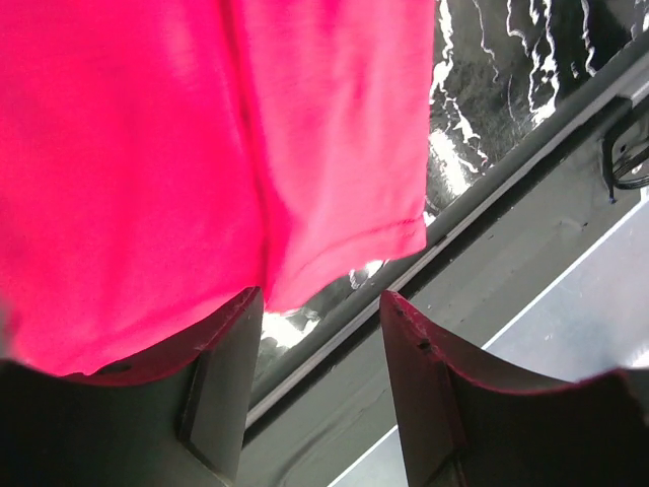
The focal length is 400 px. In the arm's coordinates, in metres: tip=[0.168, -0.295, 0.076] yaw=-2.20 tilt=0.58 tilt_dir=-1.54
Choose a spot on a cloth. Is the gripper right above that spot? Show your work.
Cloth: at (201, 151)
Going straight down, the gripper lands at: (268, 234)
Error right in the picture ≈ -0.025 m
Error up in the picture ≈ 0.043 m
Picture right, in the arm's axes = (cos(yaw), sin(yaw)) = (cos(-2.20), sin(-2.20)) = (-0.589, -0.808)
Picture up, in the arm's axes = (-sin(yaw), cos(yaw)) = (0.808, -0.589)
Move = error right × picture right + error up × picture up = -0.025 × (-0.589, -0.808) + 0.043 × (0.808, -0.589) = (0.049, -0.005) m
Goal = tip + move = (0.168, -0.295) + (0.049, -0.005) = (0.217, -0.300) m
Length of the move = √(0.049² + (-0.005)²) = 0.049 m
Lined up (within 0.02 m)? 0.049 ≥ 0.02, so no
